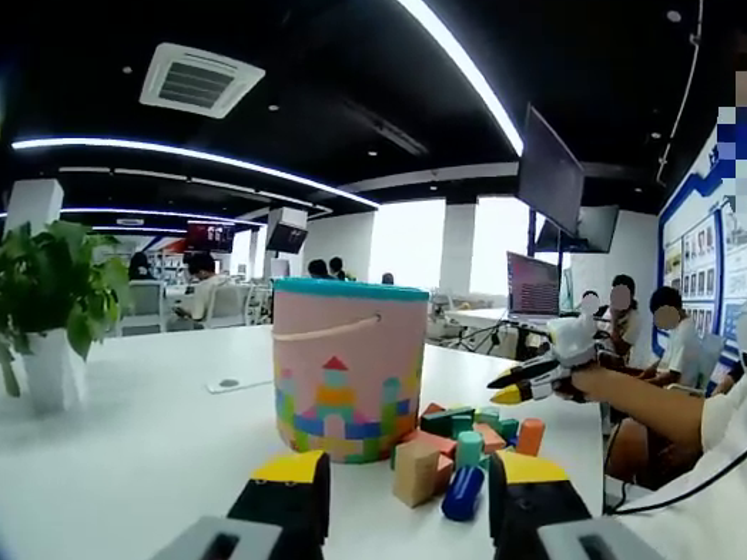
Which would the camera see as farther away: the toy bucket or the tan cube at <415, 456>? the toy bucket
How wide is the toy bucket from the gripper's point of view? 17.0 cm
